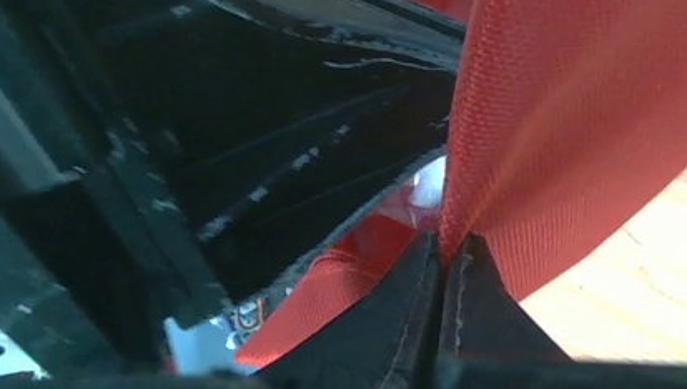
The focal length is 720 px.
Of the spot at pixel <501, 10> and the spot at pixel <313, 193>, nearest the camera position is the spot at pixel <501, 10>.
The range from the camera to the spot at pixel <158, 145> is 11.5 cm.
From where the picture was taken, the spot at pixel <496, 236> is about 13.1 cm away.
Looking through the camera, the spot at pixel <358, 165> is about 14.1 cm away.
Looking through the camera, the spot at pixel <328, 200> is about 14.0 cm away.
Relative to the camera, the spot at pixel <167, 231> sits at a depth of 11.6 cm.
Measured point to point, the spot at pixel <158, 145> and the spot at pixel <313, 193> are 3.3 cm apart.
